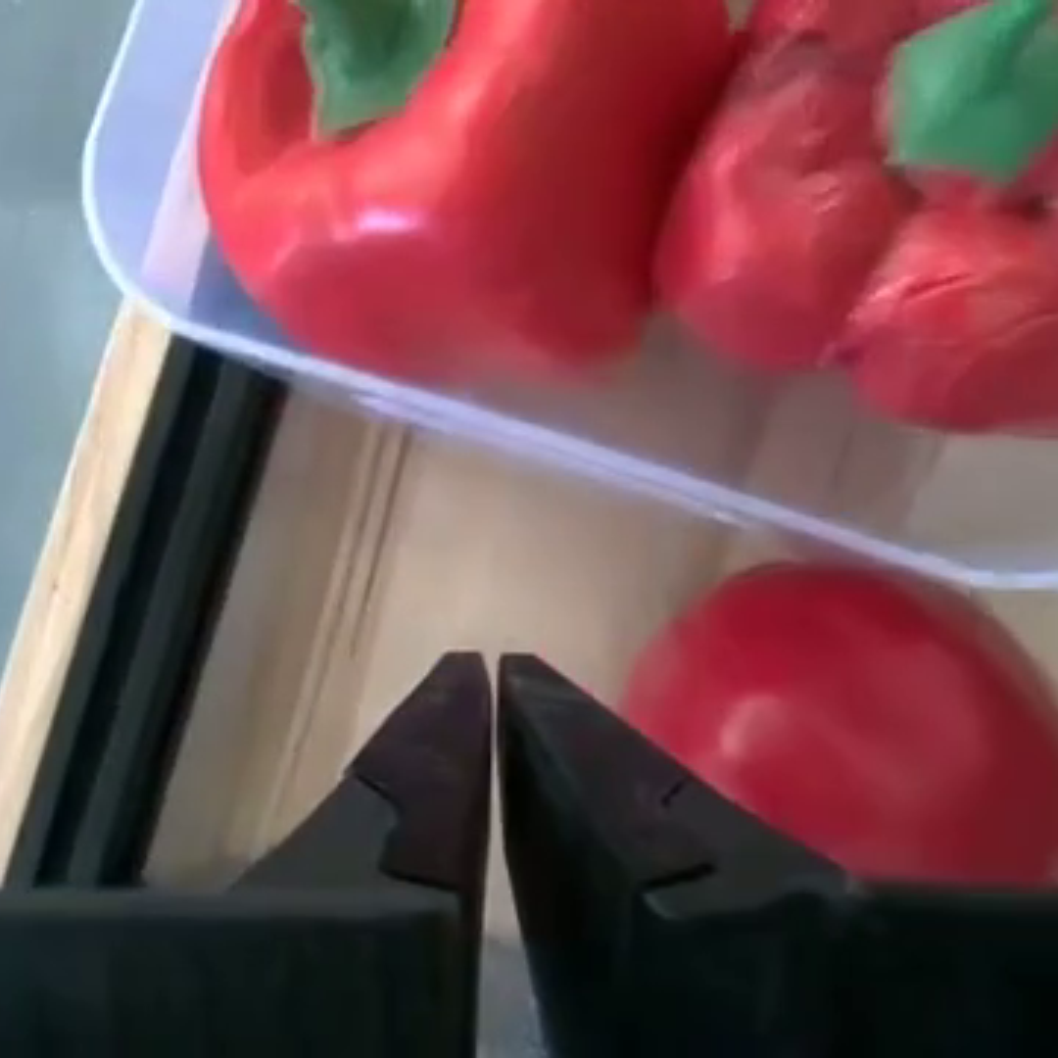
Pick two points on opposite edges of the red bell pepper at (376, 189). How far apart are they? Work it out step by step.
Actual size ≈ 6.2 cm
Endpoints: (201, 189), (671, 189)
Size in pixels = 671 − 201 = 470 px
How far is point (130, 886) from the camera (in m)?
0.192
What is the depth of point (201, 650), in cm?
19.7
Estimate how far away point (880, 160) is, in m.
0.105
